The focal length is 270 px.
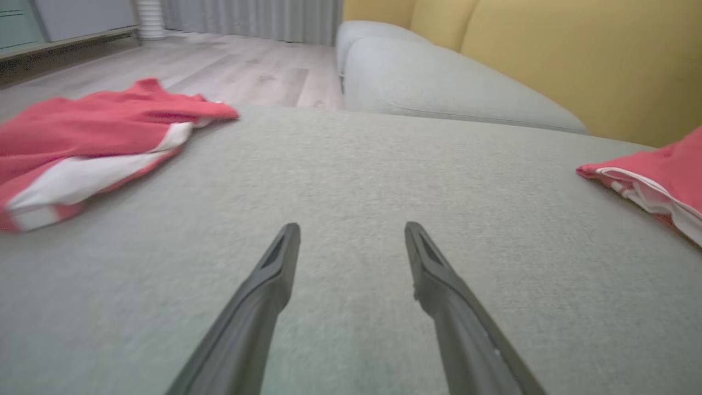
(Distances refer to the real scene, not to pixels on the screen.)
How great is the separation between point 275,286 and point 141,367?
9.3 cm

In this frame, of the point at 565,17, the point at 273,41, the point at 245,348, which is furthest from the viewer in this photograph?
the point at 273,41

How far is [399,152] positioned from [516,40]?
110.7 cm

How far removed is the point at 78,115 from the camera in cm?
20.0

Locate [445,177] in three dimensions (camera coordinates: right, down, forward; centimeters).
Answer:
(8.7, -3.0, 24.8)

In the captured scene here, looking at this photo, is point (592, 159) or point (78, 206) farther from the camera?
point (592, 159)

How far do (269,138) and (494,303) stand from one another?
24.7 centimetres

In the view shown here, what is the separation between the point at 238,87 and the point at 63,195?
5.572ft

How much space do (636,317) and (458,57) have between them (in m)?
1.147

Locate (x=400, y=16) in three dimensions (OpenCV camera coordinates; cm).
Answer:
(44.5, -174.5, 237.1)

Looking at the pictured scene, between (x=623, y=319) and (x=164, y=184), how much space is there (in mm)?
328

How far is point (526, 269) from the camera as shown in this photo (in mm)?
175

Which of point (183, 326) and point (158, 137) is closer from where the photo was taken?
point (183, 326)

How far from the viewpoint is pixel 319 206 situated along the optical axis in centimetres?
20.0

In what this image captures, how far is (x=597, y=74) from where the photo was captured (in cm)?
67.5

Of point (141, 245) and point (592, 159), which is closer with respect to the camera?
point (141, 245)

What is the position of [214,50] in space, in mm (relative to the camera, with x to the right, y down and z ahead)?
(-1227, -1426, 2350)

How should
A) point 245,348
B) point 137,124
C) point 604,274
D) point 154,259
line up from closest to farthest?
point 245,348 < point 154,259 < point 604,274 < point 137,124

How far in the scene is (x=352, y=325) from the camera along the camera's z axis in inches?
5.46

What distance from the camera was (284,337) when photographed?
0.131 m

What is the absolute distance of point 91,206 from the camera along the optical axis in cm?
18.0

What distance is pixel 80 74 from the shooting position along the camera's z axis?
1.517 metres

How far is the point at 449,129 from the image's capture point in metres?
0.357
